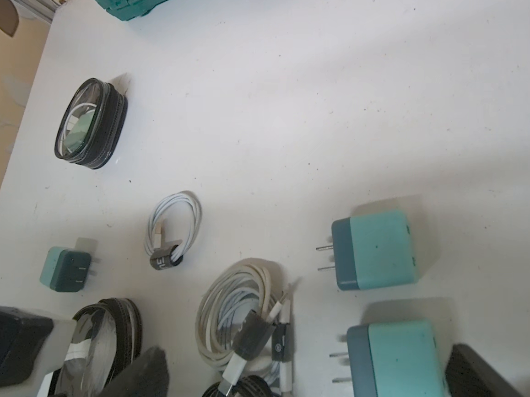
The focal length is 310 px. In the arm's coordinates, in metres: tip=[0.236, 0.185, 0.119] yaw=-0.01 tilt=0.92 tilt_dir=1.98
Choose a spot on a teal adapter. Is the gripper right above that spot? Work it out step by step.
Teal adapter: pixel (395, 368)
Going straight down, the gripper lands at: (378, 342)
Offset right in the picture ~ 0.007 m
Offset up in the picture ~ -0.012 m
Picture right, in the arm's axes = (cos(yaw), sin(yaw)) = (cos(-0.01), sin(-0.01)) = (1.000, -0.010)
Picture up, in the arm's axes = (-sin(yaw), cos(yaw)) = (0.010, 1.000)
Move = offset right * picture right + offset up * picture up = 0.007 * (1.000, -0.010) + (-0.012) * (0.010, 1.000) = (0.007, -0.012) m
Goal = tip + move = (0.236, 0.185) + (0.007, -0.012) = (0.243, 0.173) m
Distance to move = sqrt(0.007**2 + (-0.012)**2) = 0.014 m
Lined up (within 0.02 m)? 0.014 < 0.02, so yes
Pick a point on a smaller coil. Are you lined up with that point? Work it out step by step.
Smaller coil: pixel (173, 227)
Going straight down, the gripper lands at: (378, 342)
Offset right in the picture ~ -0.206 m
Offset up in the picture ~ 0.087 m
Picture right, in the arm's axes = (cos(yaw), sin(yaw)) = (cos(-0.01), sin(-0.01)) = (1.000, -0.010)
Picture up, in the arm's axes = (-sin(yaw), cos(yaw)) = (0.010, 1.000)
Move = offset right * picture right + offset up * picture up = -0.206 * (1.000, -0.010) + 0.087 * (0.010, 1.000) = (-0.205, 0.089) m
Goal = tip + move = (0.236, 0.185) + (-0.205, 0.089) = (0.031, 0.274) m
Distance to move = sqrt((-0.205)**2 + 0.089**2) = 0.223 m
Lined up (within 0.02 m)? 0.223 >= 0.02, so no
